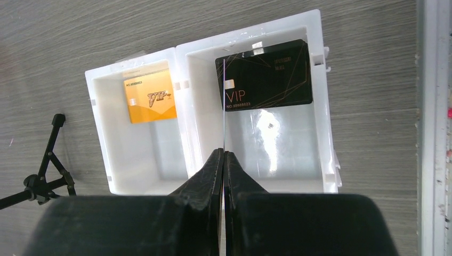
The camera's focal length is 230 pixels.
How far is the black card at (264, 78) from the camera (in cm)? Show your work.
Actual span ≈ 5.1 cm
Endpoints: (261, 53), (269, 107)
Apparent span = sqrt((269 - 261)^2 + (107 - 53)^2) = 55 px
Depth = focal length * actual span / apparent span = 230 * 5.1 / 55 = 21.3 cm
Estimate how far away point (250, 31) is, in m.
0.180
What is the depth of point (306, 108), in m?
0.246
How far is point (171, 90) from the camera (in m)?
0.260
